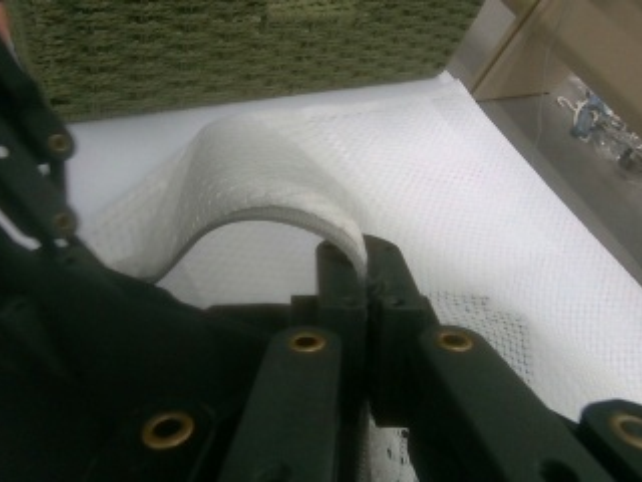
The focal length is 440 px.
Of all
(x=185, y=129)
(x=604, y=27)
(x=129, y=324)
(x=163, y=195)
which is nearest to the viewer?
(x=129, y=324)

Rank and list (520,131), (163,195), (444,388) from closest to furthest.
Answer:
(444,388), (163,195), (520,131)

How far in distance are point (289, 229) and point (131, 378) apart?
20.9 cm

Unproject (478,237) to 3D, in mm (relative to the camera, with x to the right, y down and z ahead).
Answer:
(127, -3, 354)

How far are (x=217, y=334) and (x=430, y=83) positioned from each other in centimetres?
42.6

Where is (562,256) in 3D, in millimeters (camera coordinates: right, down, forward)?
(207, 13, 376)

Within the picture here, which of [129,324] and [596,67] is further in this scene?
[596,67]

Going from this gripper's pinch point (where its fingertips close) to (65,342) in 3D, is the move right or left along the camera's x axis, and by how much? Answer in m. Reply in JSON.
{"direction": "left", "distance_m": 0.067}

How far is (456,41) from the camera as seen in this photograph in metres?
0.424

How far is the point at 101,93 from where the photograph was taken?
286mm

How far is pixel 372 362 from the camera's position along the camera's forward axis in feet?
0.271

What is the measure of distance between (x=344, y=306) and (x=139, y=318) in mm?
45

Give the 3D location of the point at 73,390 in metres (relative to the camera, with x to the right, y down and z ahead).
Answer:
(-0.061, 0.037, 0.106)

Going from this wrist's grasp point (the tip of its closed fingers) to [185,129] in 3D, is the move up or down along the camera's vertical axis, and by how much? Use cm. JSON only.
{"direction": "up", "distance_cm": 8.8}

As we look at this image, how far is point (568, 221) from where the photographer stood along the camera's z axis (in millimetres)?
405

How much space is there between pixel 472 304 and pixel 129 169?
0.253m

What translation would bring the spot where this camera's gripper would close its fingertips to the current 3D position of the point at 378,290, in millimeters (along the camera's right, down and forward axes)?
(5, 3, -25)

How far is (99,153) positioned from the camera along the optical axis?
282 mm

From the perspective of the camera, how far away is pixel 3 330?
0.112m

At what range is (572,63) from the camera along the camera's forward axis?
153.2cm

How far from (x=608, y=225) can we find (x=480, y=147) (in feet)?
5.197

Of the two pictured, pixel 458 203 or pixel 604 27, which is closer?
pixel 458 203

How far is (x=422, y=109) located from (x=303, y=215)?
359mm

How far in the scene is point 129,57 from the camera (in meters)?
0.276

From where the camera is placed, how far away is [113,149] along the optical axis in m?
0.287

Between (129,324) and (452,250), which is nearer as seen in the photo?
(129,324)

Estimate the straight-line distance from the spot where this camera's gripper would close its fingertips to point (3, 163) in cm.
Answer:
10.1
